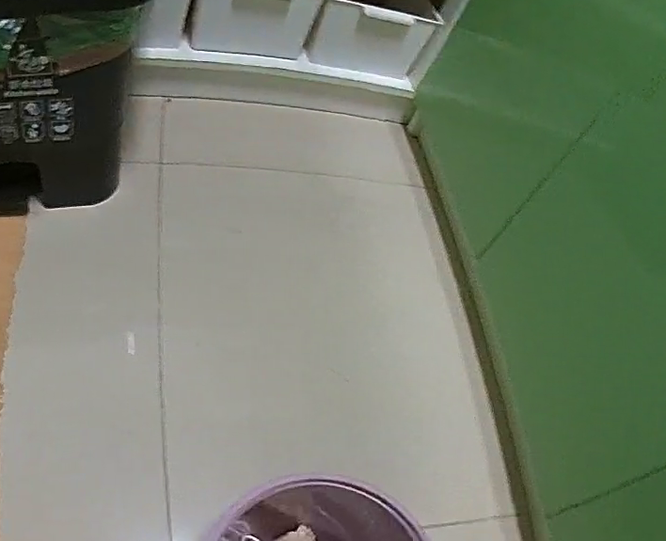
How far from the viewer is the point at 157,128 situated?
0.945 meters

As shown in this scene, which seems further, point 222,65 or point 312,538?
point 222,65

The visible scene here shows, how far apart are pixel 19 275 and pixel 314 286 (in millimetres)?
419

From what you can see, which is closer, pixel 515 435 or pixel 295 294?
pixel 515 435

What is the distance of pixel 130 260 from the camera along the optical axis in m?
0.773

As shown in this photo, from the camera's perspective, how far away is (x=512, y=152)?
31.39 inches

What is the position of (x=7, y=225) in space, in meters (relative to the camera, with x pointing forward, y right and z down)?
(0.748, -0.468, -0.088)

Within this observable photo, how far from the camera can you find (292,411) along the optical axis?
27.89 inches

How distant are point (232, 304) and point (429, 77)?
1.893ft

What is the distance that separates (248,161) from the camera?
3.124 feet

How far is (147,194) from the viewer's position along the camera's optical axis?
85.2 centimetres

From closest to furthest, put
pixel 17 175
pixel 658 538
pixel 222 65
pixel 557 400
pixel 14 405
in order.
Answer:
pixel 658 538 < pixel 14 405 < pixel 557 400 < pixel 17 175 < pixel 222 65

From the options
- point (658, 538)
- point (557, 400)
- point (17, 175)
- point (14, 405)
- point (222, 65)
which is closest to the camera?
point (658, 538)

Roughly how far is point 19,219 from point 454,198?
67.9 cm

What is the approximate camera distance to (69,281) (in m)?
0.725

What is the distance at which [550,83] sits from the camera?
0.714 m

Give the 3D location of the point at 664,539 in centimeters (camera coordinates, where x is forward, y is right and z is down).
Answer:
(47.4, 34.7, 25.5)

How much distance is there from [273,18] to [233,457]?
2.340 feet

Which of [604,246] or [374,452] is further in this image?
[374,452]

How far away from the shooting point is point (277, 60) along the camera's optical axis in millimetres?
1003

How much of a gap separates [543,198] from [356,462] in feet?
1.388

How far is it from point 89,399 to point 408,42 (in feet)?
2.642

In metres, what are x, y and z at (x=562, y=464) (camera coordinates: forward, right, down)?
(0.646, 0.287, 0.228)
